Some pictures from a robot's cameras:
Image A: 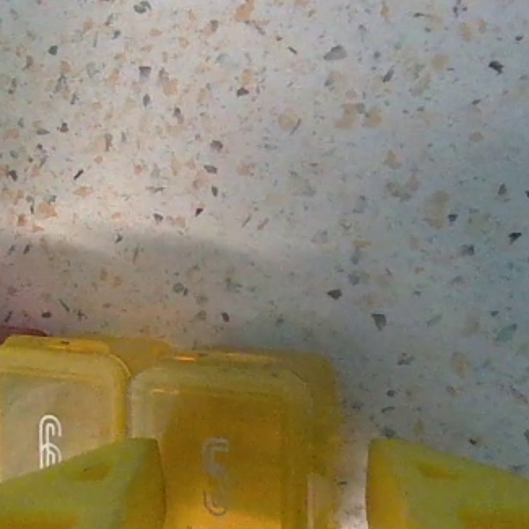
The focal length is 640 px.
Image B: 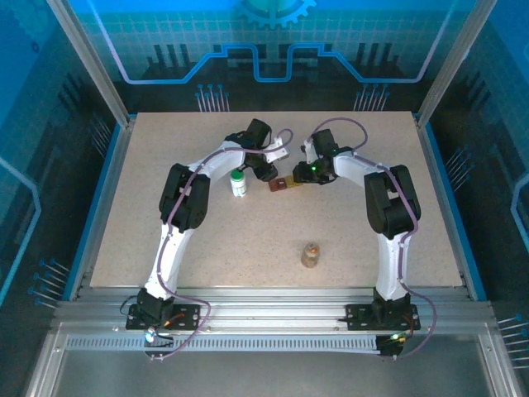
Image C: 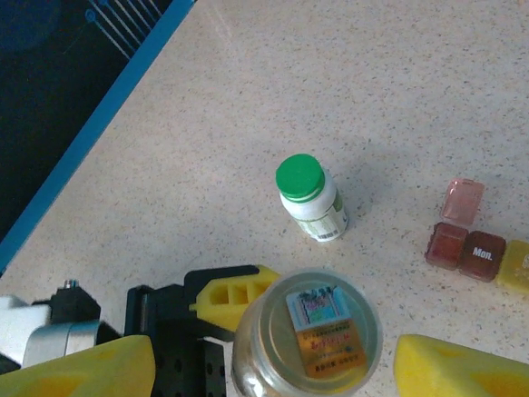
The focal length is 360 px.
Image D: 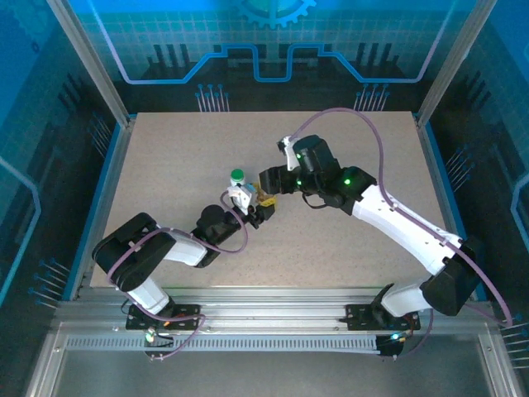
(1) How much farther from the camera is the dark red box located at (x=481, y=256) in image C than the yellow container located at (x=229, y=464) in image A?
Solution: 0.205 metres.
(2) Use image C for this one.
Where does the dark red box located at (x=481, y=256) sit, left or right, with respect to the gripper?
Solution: Right.
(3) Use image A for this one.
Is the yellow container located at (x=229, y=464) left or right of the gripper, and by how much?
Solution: Left by 0.005 metres.
